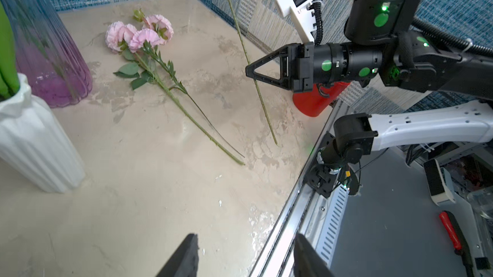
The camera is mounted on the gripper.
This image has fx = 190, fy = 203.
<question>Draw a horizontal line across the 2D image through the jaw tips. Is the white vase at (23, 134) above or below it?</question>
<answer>above</answer>
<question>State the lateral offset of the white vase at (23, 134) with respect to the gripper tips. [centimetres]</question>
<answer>22.5 to the left</answer>
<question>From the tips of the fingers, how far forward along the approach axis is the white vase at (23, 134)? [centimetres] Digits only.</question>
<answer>11.1</answer>
